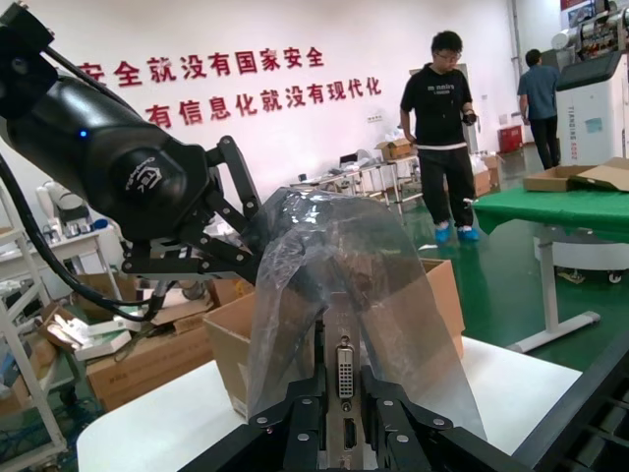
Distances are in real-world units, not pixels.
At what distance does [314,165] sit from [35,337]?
15.468 feet

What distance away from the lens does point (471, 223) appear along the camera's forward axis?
136.83 inches

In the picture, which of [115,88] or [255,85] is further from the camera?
[255,85]

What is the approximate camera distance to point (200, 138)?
5171 millimetres

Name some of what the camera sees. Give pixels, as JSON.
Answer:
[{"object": "graphics card", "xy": [344, 367]}, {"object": "bag", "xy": [334, 276]}]

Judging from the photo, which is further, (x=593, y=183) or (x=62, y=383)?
(x=62, y=383)

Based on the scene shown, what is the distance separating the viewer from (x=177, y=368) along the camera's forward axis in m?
1.760

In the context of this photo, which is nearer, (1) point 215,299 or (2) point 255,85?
(1) point 215,299

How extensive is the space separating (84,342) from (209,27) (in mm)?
4655

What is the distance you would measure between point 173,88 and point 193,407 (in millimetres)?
5107

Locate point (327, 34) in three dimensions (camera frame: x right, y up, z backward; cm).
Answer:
(17.1, 314.3, -591.5)

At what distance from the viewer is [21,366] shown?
4.898 ft

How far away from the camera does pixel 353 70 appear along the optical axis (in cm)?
621.5

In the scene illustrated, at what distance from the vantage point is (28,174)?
4214 mm

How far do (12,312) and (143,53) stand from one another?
420.0 centimetres

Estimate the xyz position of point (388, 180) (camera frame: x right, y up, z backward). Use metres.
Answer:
(1.073, 0.862, -5.750)

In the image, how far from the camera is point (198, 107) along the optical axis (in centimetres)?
511.9

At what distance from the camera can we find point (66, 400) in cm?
221.5
